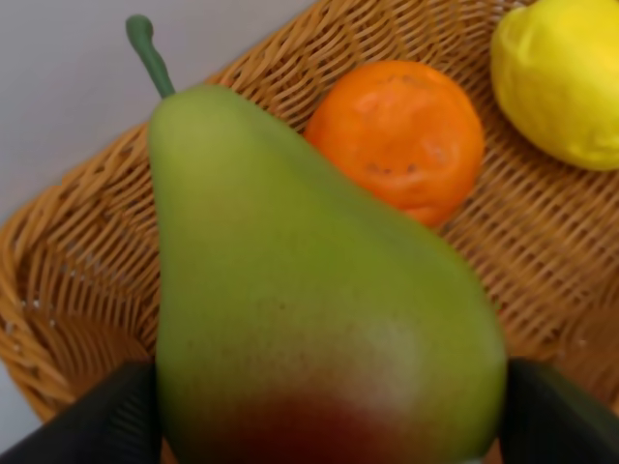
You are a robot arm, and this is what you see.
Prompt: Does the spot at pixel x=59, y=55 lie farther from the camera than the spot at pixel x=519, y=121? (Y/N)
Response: N

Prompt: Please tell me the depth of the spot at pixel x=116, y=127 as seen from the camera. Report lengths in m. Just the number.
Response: 0.213

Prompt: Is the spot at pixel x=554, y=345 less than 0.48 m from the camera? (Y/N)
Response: Y

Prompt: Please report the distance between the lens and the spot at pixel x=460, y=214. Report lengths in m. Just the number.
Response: 0.255

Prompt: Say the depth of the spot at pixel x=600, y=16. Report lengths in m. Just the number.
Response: 0.223

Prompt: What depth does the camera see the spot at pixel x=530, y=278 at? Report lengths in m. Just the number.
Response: 0.243

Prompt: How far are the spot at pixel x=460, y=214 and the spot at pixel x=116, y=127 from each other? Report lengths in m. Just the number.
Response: 0.144

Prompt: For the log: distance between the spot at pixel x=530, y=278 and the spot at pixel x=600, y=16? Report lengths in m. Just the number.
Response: 0.104

